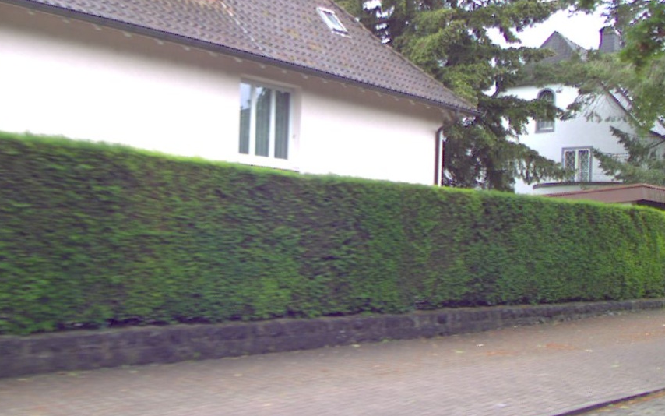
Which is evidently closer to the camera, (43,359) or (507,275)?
(43,359)

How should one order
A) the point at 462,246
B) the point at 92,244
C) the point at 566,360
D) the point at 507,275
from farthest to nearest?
the point at 507,275
the point at 462,246
the point at 566,360
the point at 92,244

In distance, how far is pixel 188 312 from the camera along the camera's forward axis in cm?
831

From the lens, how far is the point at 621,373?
858 centimetres

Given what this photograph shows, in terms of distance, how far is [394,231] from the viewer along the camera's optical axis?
1080 cm

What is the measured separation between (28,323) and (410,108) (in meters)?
14.5

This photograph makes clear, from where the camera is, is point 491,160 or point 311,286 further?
point 491,160

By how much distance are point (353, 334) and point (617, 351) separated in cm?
339

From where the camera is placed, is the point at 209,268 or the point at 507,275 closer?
the point at 209,268

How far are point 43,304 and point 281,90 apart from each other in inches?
445

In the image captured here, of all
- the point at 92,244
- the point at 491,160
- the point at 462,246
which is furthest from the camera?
the point at 491,160

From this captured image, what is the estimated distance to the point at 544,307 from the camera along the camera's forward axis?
44.0 ft

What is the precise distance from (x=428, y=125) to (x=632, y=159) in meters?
10.8

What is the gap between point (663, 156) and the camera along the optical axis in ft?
87.8

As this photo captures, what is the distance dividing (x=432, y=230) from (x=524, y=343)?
197 cm

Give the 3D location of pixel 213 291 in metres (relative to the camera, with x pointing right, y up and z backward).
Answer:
(-1.33, -0.90, -8.52)

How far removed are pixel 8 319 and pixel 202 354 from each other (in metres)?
2.15

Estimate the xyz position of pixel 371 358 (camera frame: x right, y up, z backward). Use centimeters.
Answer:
(42, -164, -876)

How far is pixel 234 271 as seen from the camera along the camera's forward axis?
28.7 ft

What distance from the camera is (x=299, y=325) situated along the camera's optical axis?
931cm

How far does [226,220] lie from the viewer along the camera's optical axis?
8661 mm

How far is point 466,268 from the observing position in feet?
39.6

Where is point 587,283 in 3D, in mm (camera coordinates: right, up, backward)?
(4665, -1350, -14810)
